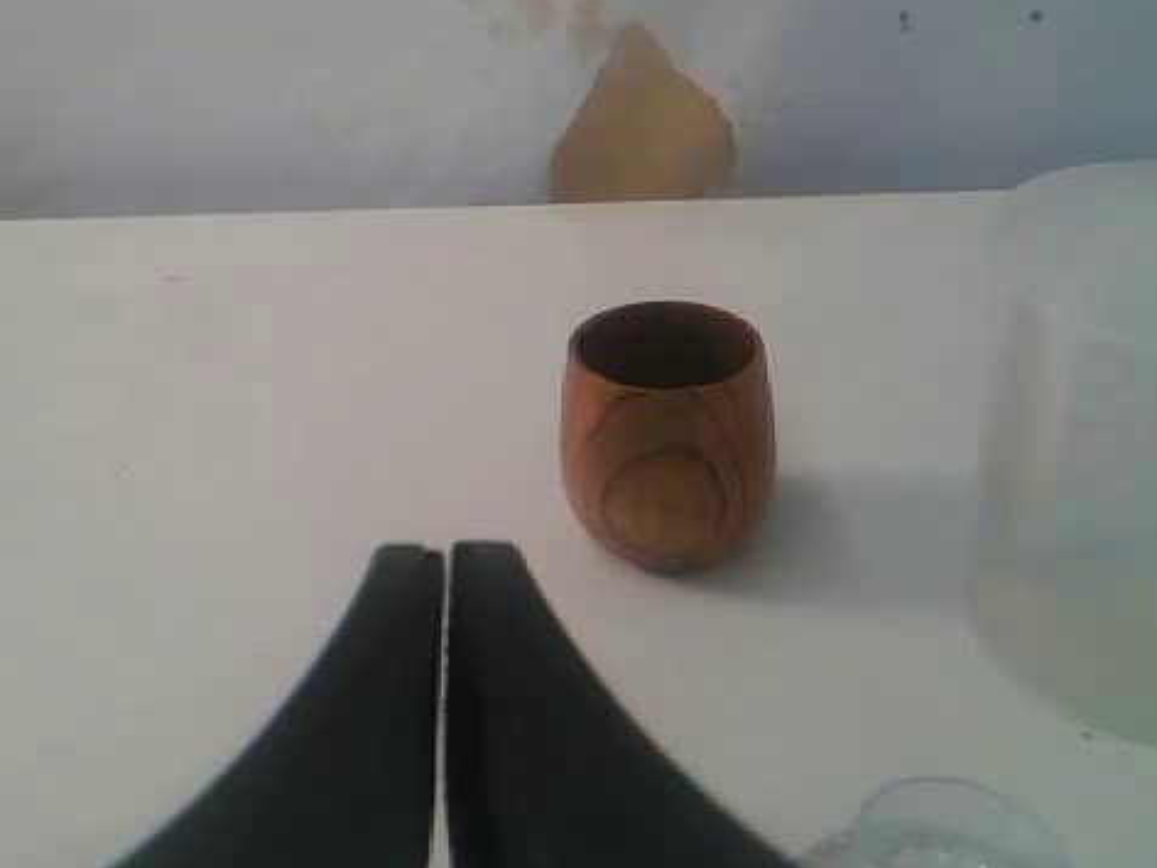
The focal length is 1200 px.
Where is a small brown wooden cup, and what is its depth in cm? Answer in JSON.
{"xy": [665, 415], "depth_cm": 39.2}
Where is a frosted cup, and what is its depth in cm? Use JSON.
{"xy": [1096, 452], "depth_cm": 35.1}
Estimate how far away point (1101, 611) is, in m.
0.387
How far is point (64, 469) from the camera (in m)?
0.526
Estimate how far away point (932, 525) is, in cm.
44.3
